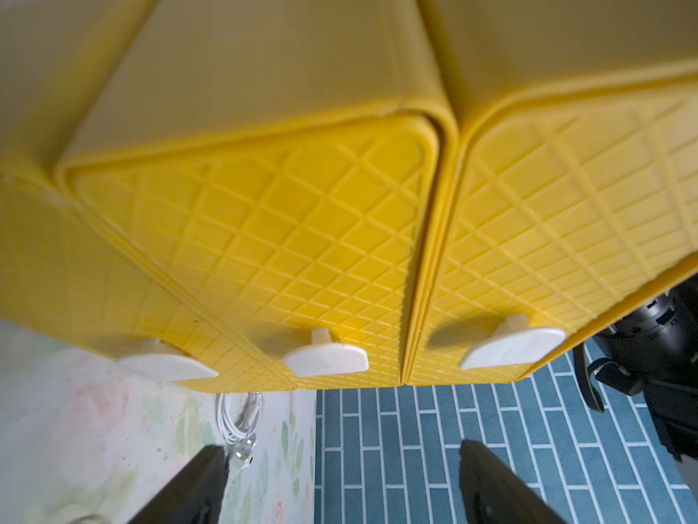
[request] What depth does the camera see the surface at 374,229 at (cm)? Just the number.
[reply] 6.6
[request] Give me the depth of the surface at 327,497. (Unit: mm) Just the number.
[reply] 550
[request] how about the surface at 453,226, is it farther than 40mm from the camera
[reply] Yes
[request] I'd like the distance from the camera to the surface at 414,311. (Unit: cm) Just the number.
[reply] 9.8
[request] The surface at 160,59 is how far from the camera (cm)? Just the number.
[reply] 6.7
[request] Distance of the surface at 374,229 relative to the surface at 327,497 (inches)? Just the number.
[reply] 25.8
